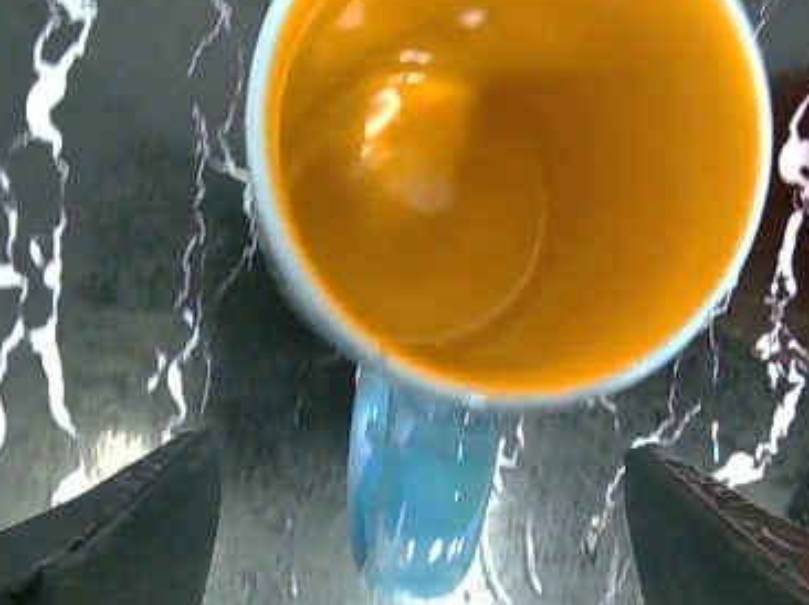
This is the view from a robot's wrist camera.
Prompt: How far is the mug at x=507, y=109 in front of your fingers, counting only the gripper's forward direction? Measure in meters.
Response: About 0.107 m, forward only.

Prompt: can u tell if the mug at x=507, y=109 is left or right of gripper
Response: Pretty sure it's right.

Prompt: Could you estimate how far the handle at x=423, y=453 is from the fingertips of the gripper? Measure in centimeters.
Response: 0.5 cm, roughly.

